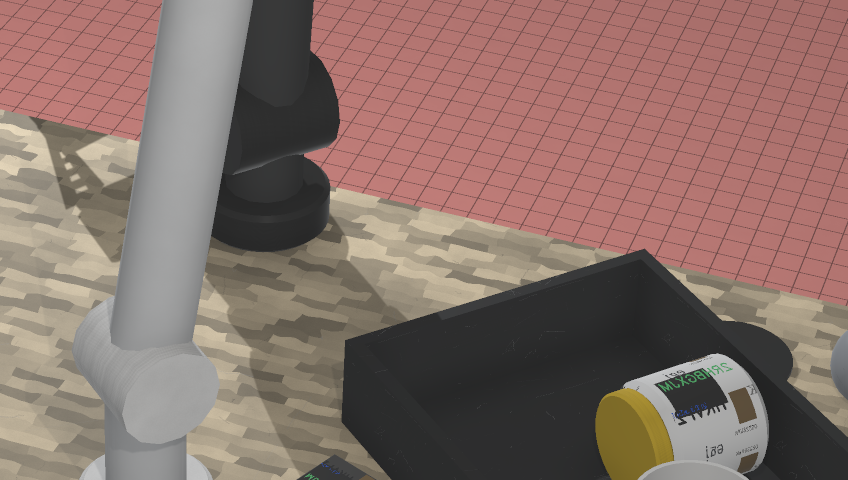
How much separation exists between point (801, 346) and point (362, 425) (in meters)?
0.37

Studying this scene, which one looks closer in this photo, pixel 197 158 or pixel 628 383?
pixel 197 158

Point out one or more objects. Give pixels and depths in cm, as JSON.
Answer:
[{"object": "jar", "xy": [684, 419], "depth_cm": 198.8}]

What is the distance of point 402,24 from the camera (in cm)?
423.3

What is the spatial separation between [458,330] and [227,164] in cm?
25.9

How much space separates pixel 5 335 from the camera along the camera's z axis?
2.16 metres

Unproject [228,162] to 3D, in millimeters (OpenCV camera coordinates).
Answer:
(-153, -61, 2233)

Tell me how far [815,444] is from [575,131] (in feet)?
6.65

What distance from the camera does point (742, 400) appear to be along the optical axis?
2.01 m

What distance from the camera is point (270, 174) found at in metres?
2.25

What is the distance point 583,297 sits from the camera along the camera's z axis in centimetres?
214.7

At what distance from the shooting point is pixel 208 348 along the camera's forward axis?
216.3cm

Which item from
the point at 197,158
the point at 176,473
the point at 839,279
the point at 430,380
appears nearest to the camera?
the point at 197,158

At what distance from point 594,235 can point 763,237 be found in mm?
228

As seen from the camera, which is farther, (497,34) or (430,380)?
(497,34)

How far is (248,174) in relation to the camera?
7.389 feet

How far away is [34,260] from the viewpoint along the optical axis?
2245mm

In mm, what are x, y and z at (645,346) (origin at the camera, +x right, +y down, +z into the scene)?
(169, 81, 2185)
